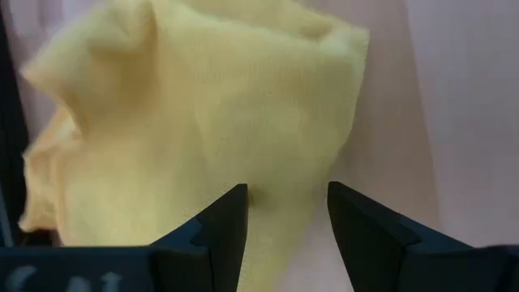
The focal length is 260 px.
how to center the jaws on the bright yellow microfiber towel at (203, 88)? left or right, up or down, how much
No need to be exact.
left 4 centimetres, up 4 centimetres

From this vantage point, how far off is the bright yellow microfiber towel? No need to be exact.
11 centimetres

